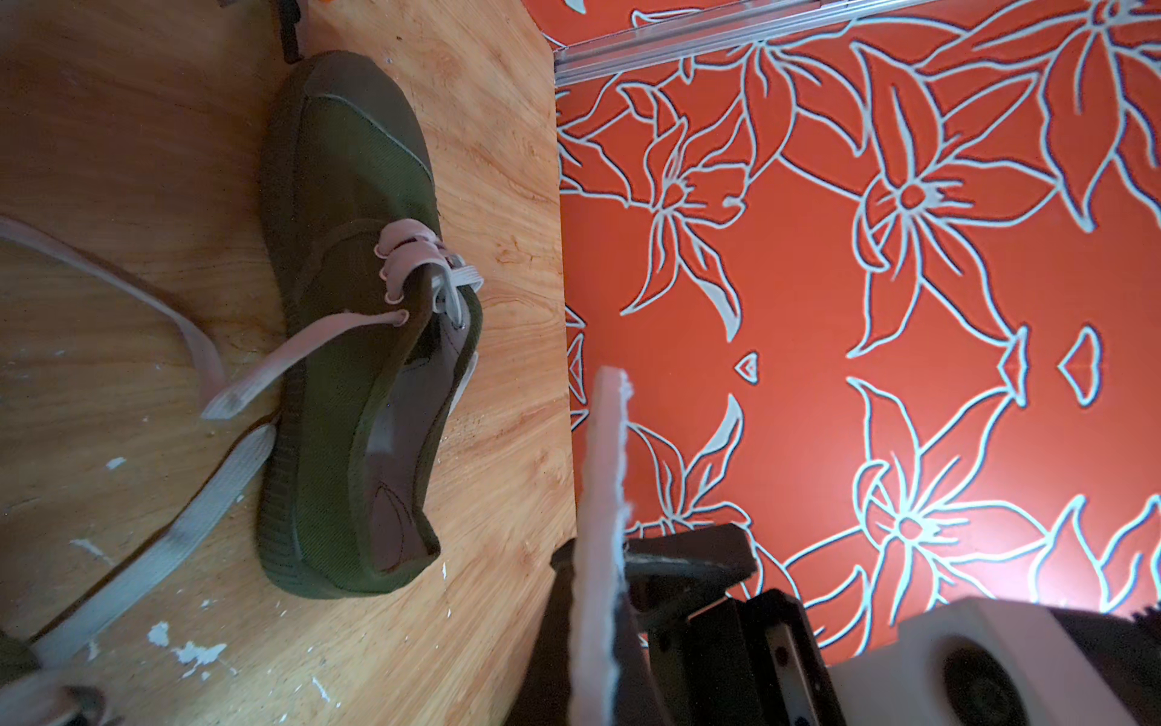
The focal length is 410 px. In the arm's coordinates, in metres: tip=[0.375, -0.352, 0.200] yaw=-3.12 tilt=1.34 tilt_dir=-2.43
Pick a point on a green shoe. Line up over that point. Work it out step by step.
Green shoe: at (348, 540)
Spot straight below the gripper: (109, 534)
Offset right in the image: about 0.046 m
Offset up in the image: about -0.008 m
Image right, in the arm's axes = (cos(yaw), sin(yaw)) = (cos(-3.12), sin(-3.12)) = (-1.000, -0.022)
Image up, in the arm's axes = (-sin(yaw), cos(yaw)) = (0.022, -1.000)
Move = offset right * image right + offset up * image up = 0.046 * (-1.000, -0.022) + (-0.008) * (0.022, -1.000) = (-0.046, 0.007) m
Target = tip + move = (0.375, -0.352) + (-0.046, 0.007) = (0.329, -0.345) m
Distance to move = sqrt((-0.046)^2 + 0.007^2) = 0.047 m
Lined up to begin with (within 0.02 m)? 0.047 >= 0.02, so no
